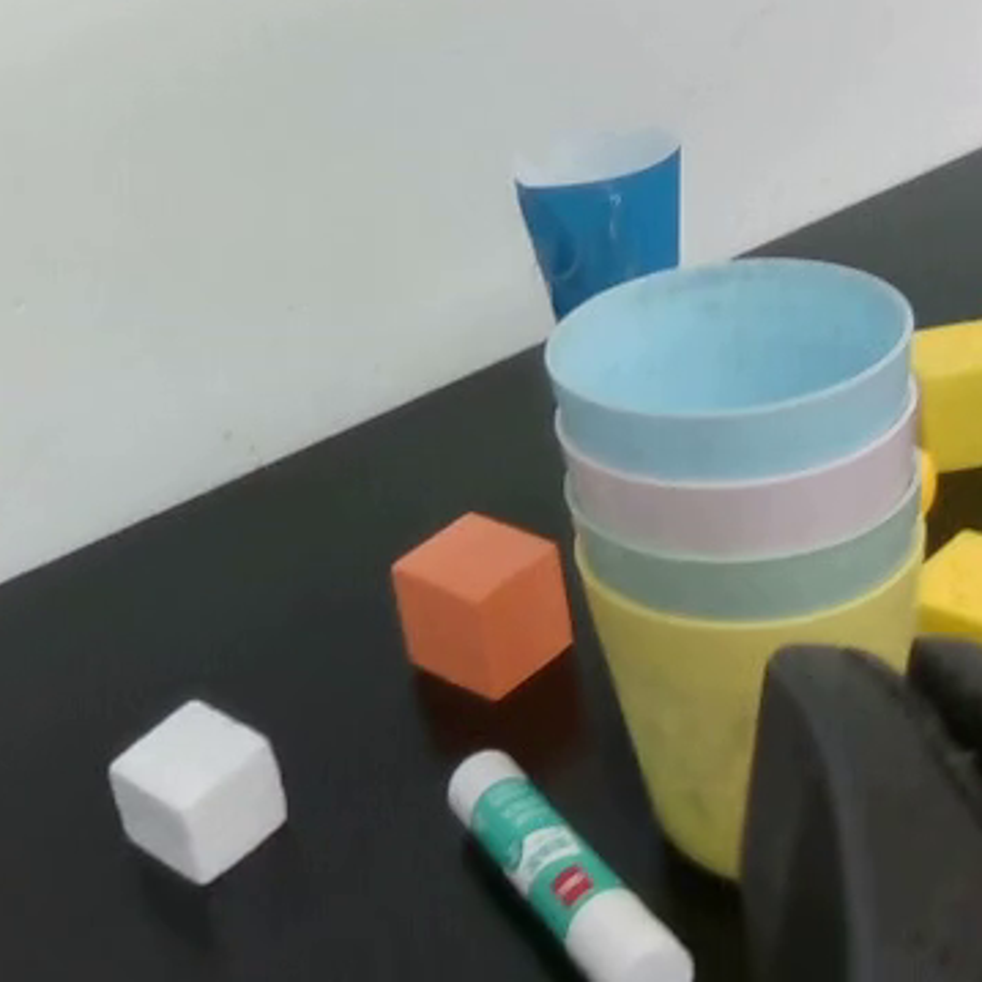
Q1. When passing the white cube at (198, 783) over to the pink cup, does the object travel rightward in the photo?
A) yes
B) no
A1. A

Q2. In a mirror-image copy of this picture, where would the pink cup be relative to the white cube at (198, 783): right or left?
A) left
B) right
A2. A

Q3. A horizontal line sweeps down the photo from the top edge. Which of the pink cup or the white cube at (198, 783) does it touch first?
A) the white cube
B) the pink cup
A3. B

